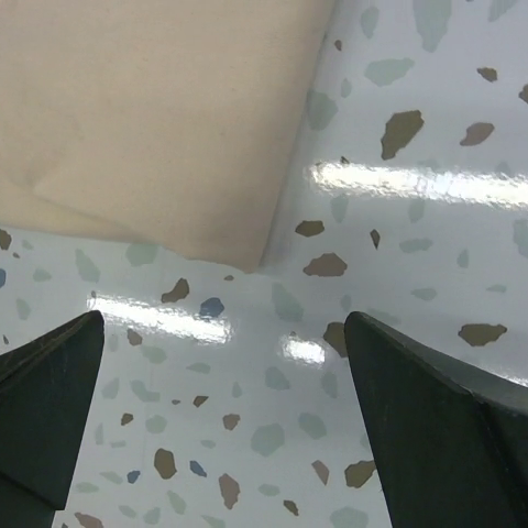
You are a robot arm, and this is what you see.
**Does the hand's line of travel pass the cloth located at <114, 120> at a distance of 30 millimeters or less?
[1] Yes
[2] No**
2

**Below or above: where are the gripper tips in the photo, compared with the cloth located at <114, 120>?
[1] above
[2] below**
2

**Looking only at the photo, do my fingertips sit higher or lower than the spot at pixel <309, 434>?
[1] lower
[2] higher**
2

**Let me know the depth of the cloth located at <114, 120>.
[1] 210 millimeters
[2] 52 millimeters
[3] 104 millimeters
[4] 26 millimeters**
1

